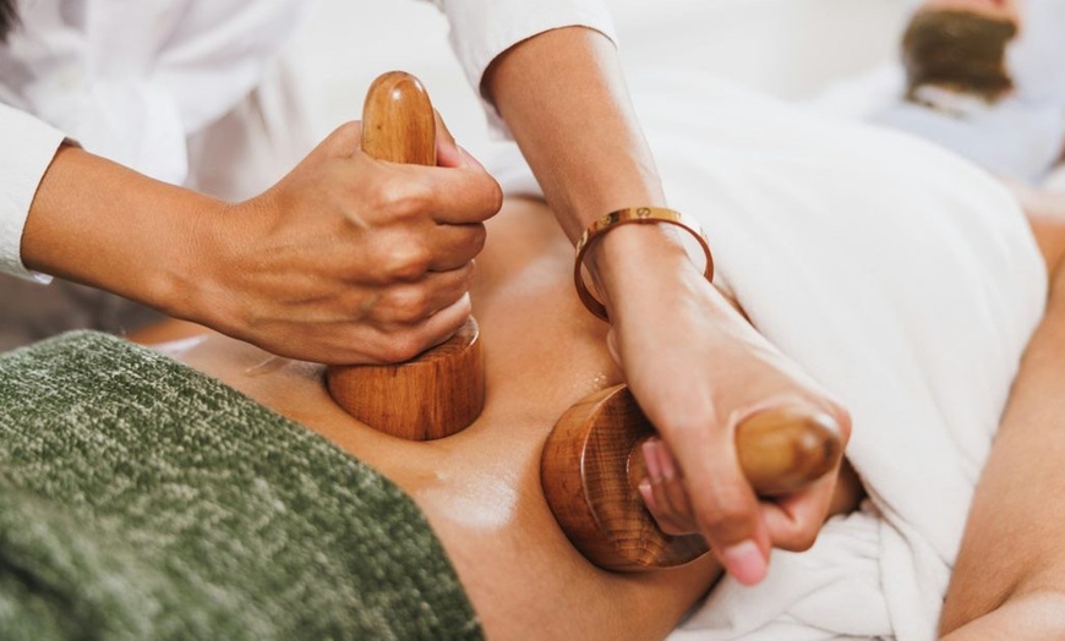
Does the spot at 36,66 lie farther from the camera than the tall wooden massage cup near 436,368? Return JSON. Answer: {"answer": true}
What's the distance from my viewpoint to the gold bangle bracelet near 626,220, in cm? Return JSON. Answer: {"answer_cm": 68.0}
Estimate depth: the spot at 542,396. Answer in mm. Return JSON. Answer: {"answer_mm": 761}
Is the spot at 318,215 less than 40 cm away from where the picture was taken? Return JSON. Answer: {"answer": false}
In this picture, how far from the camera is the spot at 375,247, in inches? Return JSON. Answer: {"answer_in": 26.1}
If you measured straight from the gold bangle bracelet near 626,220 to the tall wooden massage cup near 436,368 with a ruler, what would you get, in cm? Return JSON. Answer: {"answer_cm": 10.9}
